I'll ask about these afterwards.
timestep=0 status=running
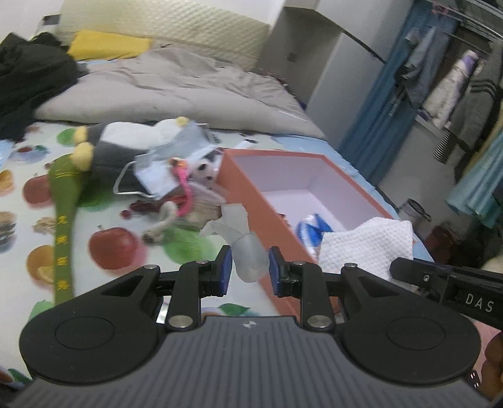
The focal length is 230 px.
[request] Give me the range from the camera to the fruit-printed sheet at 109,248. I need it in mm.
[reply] 318
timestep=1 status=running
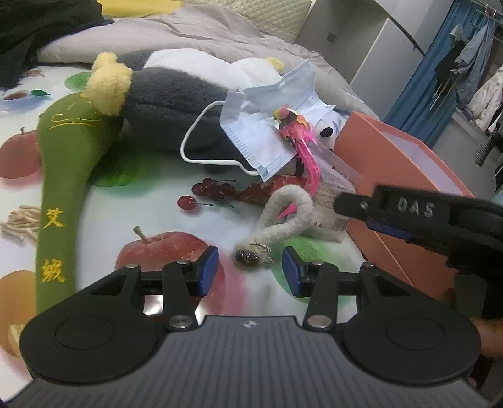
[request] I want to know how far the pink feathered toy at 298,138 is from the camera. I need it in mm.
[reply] 223
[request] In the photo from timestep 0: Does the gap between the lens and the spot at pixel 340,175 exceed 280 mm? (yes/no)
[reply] yes
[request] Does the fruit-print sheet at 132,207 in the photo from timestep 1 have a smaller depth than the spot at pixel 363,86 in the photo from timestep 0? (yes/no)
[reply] yes
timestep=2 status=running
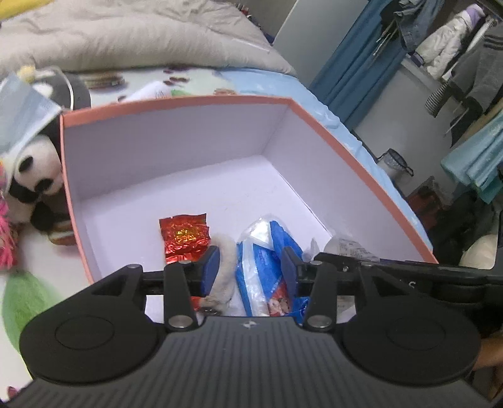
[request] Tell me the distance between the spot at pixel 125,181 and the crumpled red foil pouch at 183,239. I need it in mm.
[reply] 101
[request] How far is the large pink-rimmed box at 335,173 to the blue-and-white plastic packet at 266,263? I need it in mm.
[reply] 156
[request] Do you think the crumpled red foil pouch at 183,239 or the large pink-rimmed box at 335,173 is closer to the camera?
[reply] crumpled red foil pouch
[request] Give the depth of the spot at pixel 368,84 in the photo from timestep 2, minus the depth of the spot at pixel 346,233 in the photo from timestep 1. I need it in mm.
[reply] 1461
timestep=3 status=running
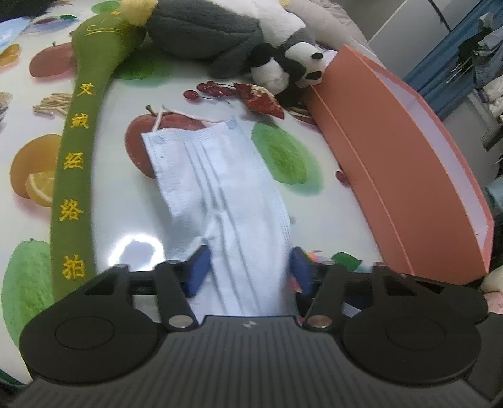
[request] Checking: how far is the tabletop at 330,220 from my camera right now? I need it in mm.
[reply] 242
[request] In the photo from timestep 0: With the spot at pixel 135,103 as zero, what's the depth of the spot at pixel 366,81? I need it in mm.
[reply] 1426
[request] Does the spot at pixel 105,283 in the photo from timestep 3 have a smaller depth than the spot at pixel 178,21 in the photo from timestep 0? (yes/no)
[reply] yes
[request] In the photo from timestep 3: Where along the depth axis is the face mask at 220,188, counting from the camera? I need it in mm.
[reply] 168
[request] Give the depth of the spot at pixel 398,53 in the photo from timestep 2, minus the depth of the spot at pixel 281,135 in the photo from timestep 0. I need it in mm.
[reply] 450
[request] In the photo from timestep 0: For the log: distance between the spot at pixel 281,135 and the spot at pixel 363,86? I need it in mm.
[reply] 1745
